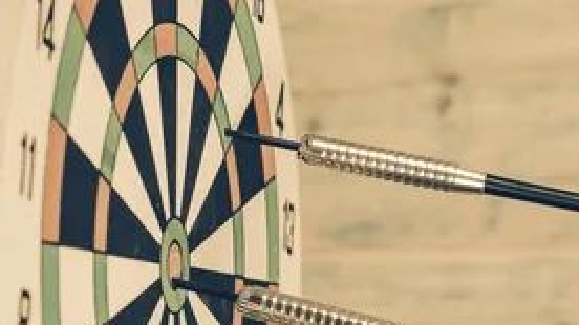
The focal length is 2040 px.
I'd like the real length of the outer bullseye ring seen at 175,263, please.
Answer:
1.0 inches
